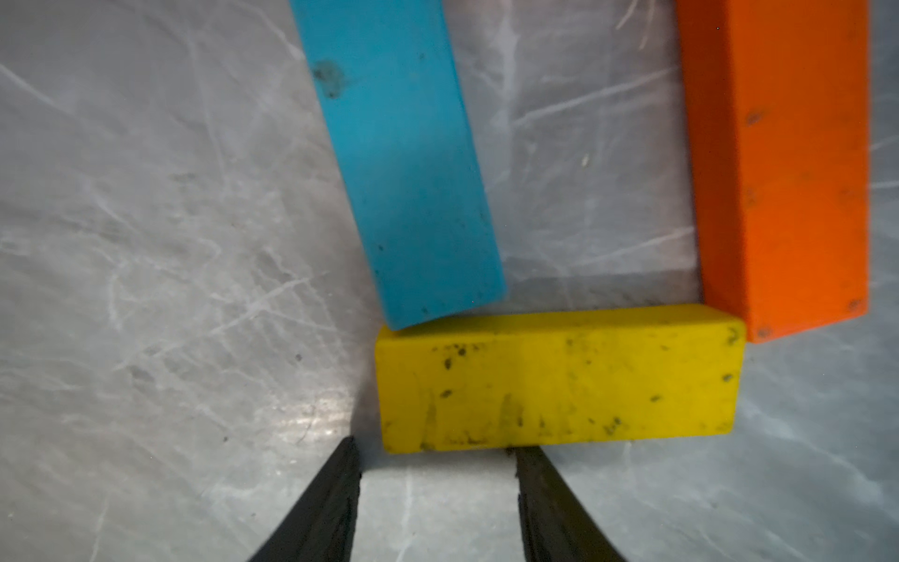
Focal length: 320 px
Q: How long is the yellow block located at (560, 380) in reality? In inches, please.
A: about 4 inches
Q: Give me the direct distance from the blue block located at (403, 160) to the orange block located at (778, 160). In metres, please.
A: about 0.08 metres
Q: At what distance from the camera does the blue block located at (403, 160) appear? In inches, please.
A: about 3 inches
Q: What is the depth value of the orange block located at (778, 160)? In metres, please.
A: about 0.07 metres
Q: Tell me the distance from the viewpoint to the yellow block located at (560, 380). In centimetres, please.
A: about 8 centimetres
